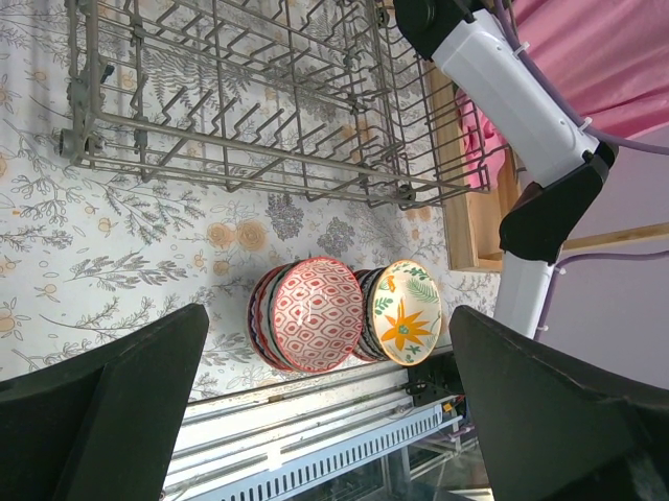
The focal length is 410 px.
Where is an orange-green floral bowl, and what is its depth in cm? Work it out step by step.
Location: (408, 302)
Opposite edges: (400, 261), (413, 364)
Span in pixels = sqrt((413 - 400)^2 + (364 - 261)^2) = 104 px
True span: about 12.3 cm
Depth = focal length * true span / span in pixels = 410 * 12.3 / 104 = 48.5 cm
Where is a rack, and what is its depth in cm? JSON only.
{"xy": [279, 96], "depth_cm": 56.6}
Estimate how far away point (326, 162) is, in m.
0.506
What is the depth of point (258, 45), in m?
0.556
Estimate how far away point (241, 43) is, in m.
0.539
